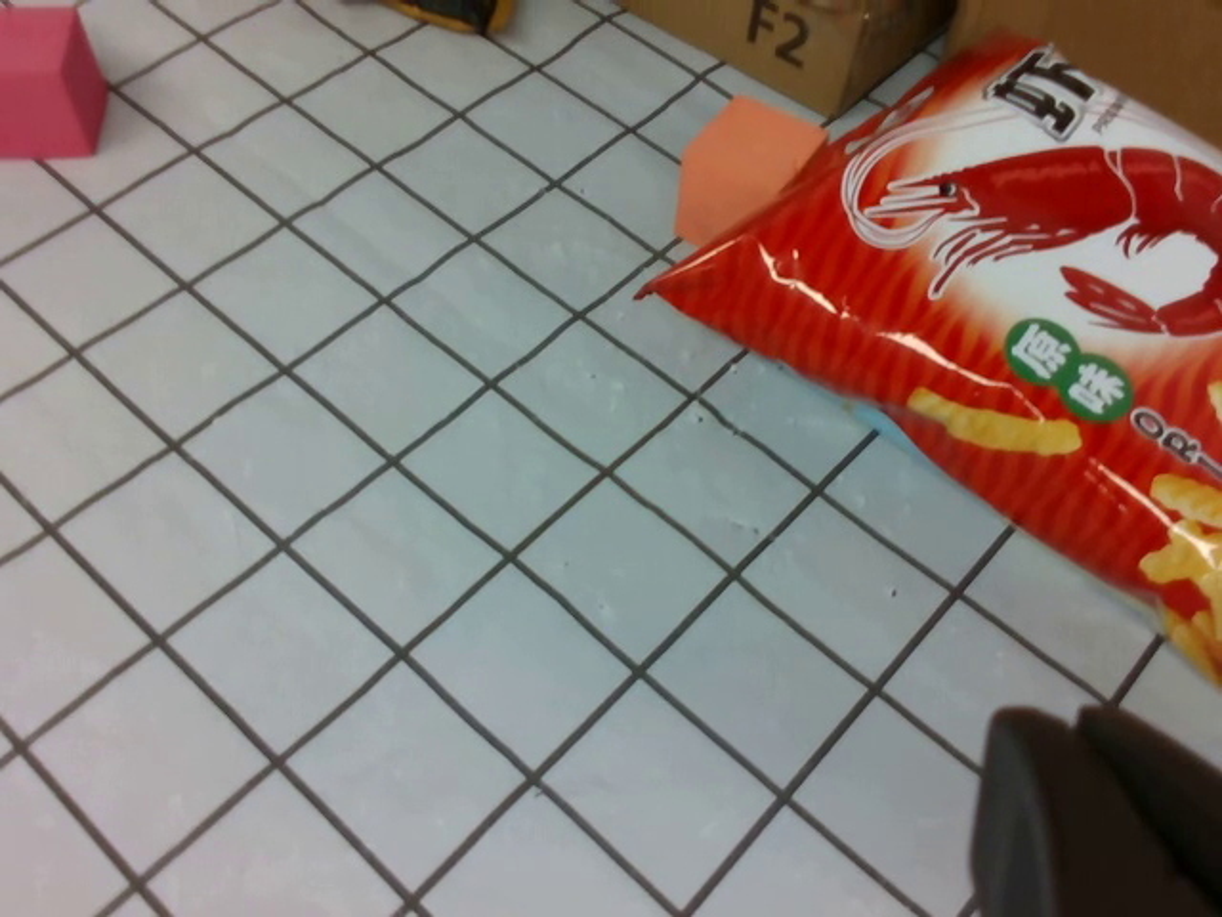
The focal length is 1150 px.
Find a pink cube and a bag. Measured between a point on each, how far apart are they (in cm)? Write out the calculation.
Pink cube: at (52, 86), depth: about 36.5 cm
Bag: at (990, 266), depth: about 31.0 cm
Gap across the image: about 28.3 cm
Depth gap = 36.5 - 31.0 = 5.5 cm
Total distance = sqrt(gap across the image^2 + depth gap^2) = sqrt(28.3^2 + 5.5^2) = 28.8 cm
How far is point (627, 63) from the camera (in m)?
0.434
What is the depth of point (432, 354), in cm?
35.6
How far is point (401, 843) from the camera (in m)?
0.276
